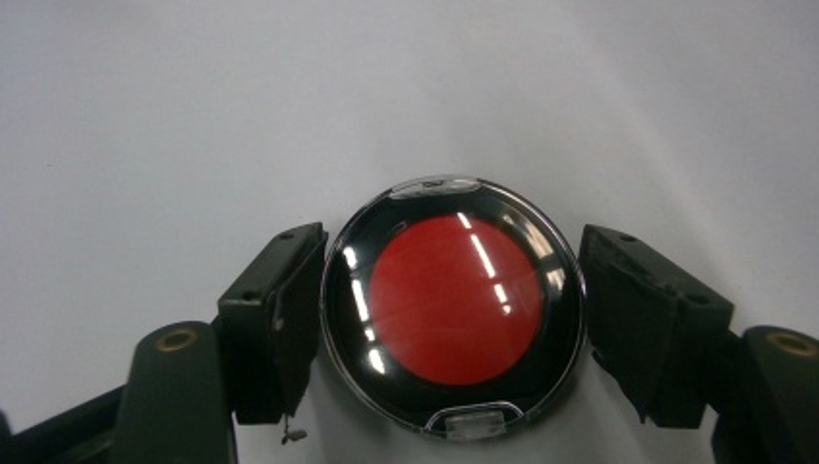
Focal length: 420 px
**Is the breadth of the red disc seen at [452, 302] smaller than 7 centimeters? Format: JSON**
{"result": true}

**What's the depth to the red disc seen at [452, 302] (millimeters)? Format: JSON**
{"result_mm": 84}

